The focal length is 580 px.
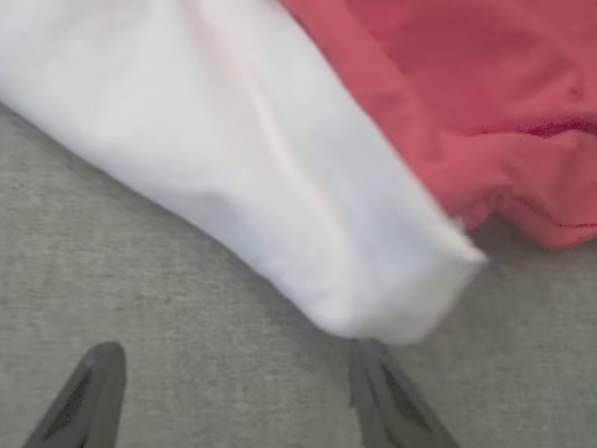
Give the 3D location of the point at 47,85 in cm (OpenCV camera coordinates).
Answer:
(-6.0, -3.3, 13.6)

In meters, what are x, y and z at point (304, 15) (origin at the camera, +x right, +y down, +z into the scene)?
(0.001, -0.051, 0.151)

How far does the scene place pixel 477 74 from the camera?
164 millimetres

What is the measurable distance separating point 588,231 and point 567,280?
0.013 metres

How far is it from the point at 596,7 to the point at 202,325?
151 millimetres

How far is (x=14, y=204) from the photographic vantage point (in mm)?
129

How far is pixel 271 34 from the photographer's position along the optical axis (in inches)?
5.98

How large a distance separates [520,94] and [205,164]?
0.086m

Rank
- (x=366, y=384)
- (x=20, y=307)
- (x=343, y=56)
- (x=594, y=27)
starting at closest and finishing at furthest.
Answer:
(x=366, y=384) < (x=20, y=307) < (x=343, y=56) < (x=594, y=27)

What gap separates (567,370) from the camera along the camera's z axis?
0.139 m

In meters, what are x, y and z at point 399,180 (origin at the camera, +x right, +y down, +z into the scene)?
(0.020, -0.008, 0.118)

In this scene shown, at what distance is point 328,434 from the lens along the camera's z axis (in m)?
0.118

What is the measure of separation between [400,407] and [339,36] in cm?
9.3

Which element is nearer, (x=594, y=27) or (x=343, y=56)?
(x=343, y=56)

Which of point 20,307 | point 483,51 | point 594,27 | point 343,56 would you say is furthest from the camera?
point 594,27

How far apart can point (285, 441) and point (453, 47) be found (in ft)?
0.368

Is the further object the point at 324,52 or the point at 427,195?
the point at 324,52

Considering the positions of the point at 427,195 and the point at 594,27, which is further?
the point at 594,27

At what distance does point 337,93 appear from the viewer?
0.441 feet

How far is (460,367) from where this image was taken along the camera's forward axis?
133 millimetres

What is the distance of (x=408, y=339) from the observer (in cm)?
11.5

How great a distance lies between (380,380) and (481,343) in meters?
0.055

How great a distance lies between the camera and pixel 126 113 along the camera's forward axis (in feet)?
0.440
